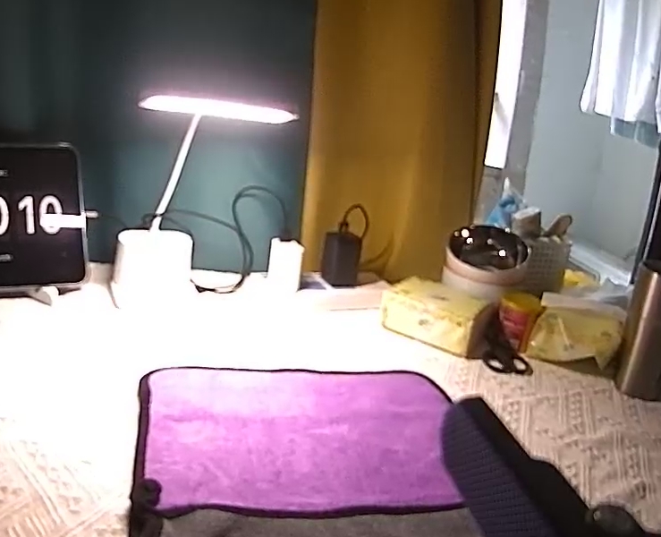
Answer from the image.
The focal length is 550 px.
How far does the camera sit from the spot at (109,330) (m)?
0.547 m
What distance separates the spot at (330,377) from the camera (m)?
0.547 m
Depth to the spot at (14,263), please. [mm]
556 mm
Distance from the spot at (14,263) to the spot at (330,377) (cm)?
38.0 cm
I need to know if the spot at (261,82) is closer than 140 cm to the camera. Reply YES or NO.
YES
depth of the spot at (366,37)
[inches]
27.1 in
